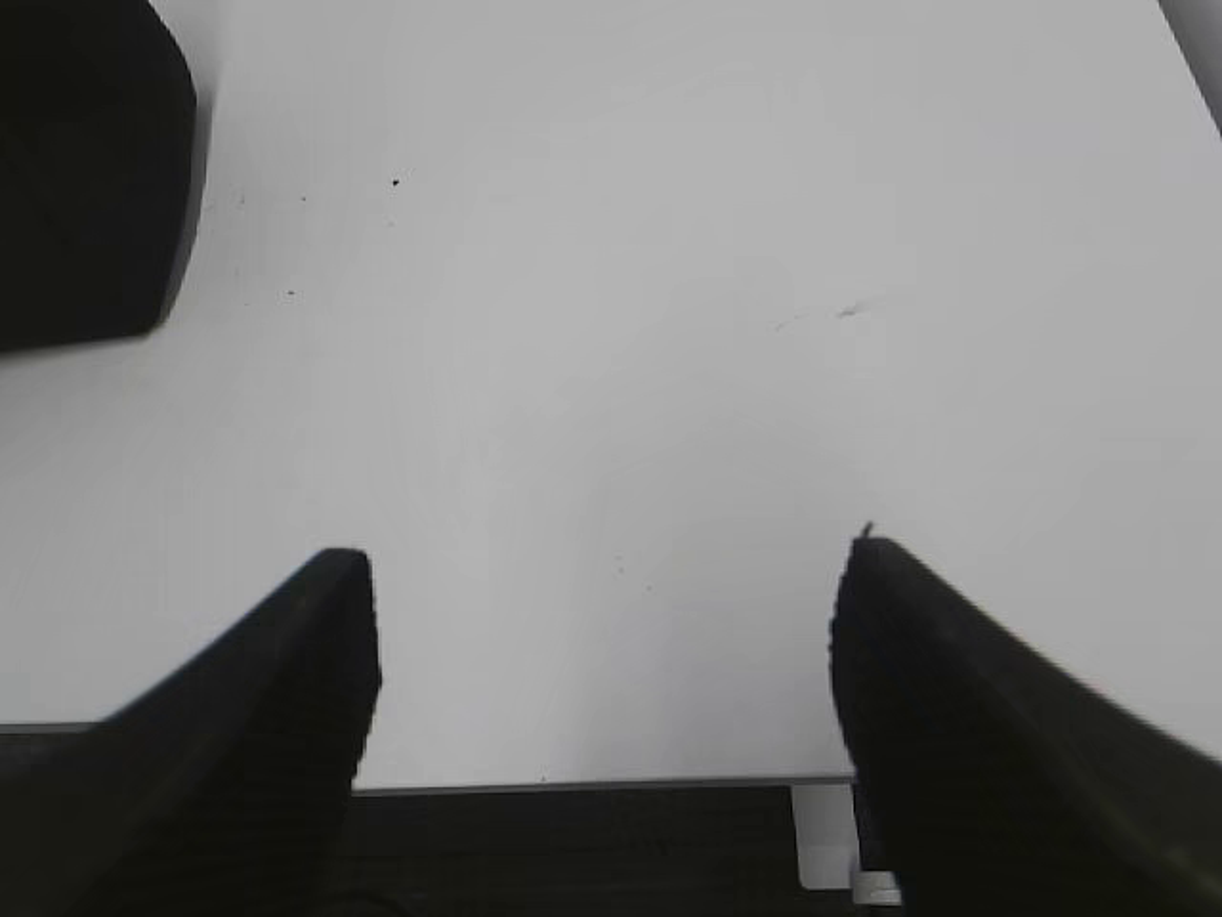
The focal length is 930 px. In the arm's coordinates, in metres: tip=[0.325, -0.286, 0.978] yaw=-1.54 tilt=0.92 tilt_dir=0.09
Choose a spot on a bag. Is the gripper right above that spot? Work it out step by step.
Bag: at (86, 172)
Going straight down, the gripper lands at: (666, 888)
Gap right in the picture ≈ -0.215 m
Gap up in the picture ≈ 0.238 m
Picture right, in the arm's axes = (cos(yaw), sin(yaw)) = (cos(-1.54), sin(-1.54)) = (0.031, -1.000)
Picture up, in the arm's axes = (-sin(yaw), cos(yaw)) = (1.000, 0.031)
Move = gap right × picture right + gap up × picture up = -0.215 × (0.031, -1.000) + 0.238 × (1.000, 0.031) = (0.231, 0.222) m
Target = tip + move = (0.325, -0.286) + (0.231, 0.222) = (0.556, -0.064) m
Distance to move = √(0.231² + 0.222²) = 0.320 m
Lined up (within 0.02 m)? 0.320 ≥ 0.02, so no
